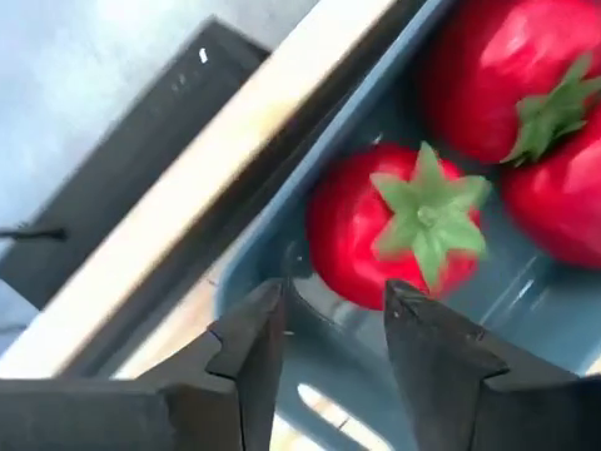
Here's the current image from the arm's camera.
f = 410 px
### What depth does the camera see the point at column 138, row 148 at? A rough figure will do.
It's roughly 87 cm from the lens.

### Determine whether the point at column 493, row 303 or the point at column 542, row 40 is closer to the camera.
The nearer one is the point at column 542, row 40.

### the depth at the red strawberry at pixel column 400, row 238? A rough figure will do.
The red strawberry at pixel column 400, row 238 sits about 14 cm away.

